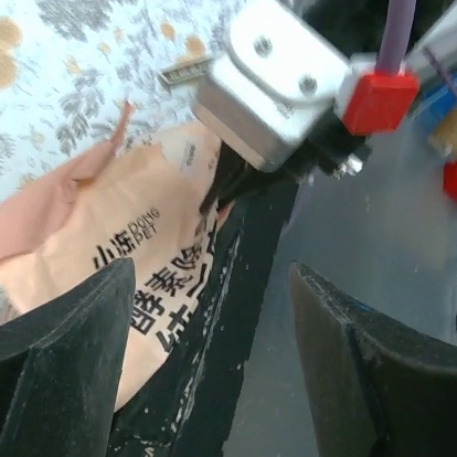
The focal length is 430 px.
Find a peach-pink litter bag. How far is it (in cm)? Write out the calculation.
Location: (109, 204)
Endpoints: (57, 168), (196, 301)
Size in the image = √((196 - 57)² + (301 - 168)²) = 192 px
Actual size ≈ 11.2 cm
Depth = focal length · actual size / size in the image = 430 · 11.2 / 192 = 25.1 cm
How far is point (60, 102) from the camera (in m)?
0.424
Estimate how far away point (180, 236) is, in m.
0.290
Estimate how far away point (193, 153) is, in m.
0.334
